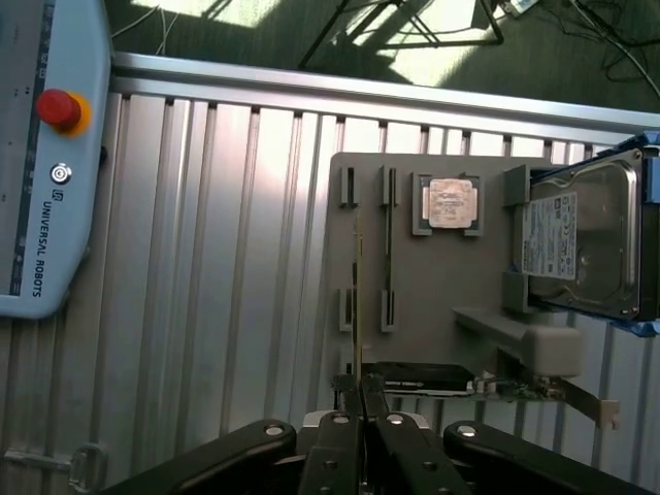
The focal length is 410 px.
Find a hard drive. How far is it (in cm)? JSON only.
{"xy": [590, 216], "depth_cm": 26.6}
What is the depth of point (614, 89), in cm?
124.1
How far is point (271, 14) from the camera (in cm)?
120.9
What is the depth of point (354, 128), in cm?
37.9
